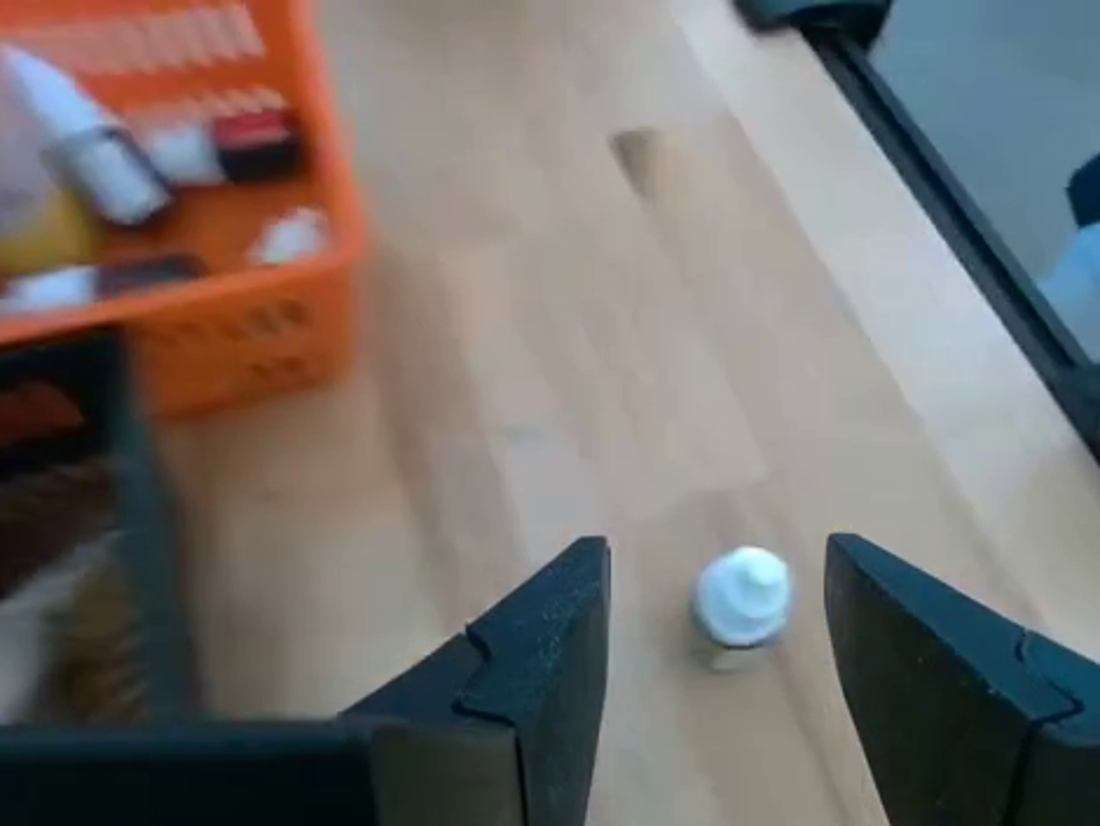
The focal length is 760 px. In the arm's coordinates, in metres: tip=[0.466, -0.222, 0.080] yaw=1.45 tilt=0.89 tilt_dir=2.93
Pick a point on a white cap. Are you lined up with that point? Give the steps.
White cap: at (740, 600)
Going straight down, the gripper lands at: (651, 684)
Error right in the image ≈ 0.013 m
Error up in the image ≈ 0.009 m
Image right, in the arm's axes = (cos(yaw), sin(yaw)) = (cos(1.45), sin(1.45)) = (0.121, 0.993)
Image up, in the arm's axes = (-sin(yaw), cos(yaw)) = (-0.993, 0.121)
Move = error right × image right + error up × image up = 0.013 × (0.121, 0.993) + 0.009 × (-0.993, 0.121) = (-0.007, 0.014) m
Target = tip + move = (0.466, -0.222) + (-0.007, 0.014) = (0.459, -0.208) m
Length of the move = √((-0.007)² + 0.014²) = 0.016 m
Lined up (within 0.02 m)? 0.016 < 0.02, so yes
